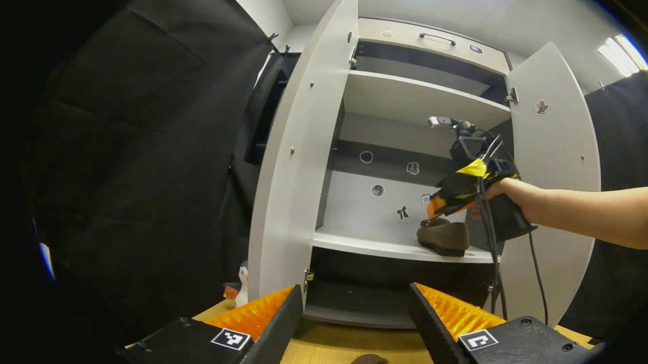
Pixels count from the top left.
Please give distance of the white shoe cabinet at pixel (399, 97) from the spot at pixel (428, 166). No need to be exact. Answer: 12 inches
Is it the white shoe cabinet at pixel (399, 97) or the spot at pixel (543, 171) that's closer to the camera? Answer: the spot at pixel (543, 171)
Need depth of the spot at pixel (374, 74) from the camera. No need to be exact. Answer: 18 inches
